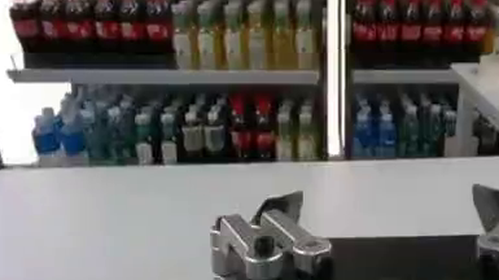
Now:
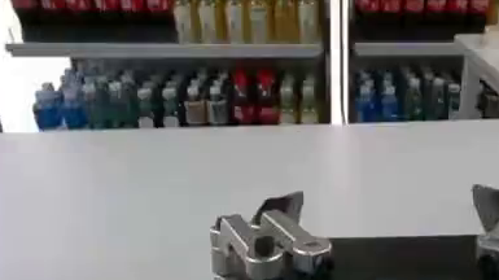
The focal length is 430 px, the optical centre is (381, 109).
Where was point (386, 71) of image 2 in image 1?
[384, 98]
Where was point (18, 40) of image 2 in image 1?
[20, 67]
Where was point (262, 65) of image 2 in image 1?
[260, 91]
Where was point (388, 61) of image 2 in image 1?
[385, 87]
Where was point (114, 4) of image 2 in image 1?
[115, 32]
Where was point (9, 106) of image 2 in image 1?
[10, 128]
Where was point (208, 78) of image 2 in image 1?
[206, 104]
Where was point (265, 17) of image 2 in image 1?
[263, 44]
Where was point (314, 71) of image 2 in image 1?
[311, 98]
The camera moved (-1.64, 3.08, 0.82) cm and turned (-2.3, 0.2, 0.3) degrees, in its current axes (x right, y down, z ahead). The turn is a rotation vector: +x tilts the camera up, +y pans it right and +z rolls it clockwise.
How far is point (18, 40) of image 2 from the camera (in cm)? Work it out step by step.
Match in image 1: (20, 67)
Lens distortion: too large to triangulate
Depth by eye ≈ 123.8 cm
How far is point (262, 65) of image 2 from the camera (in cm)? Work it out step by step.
Match in image 1: (260, 91)
Lens distortion: small
Corrected for the turn = (260, 91) rotated by (2.3, -0.2, -0.3) degrees = (258, 74)
Shift in y = 74 - 65 = 9 px, too small to triangulate
Depth by eye ≈ 147.5 cm
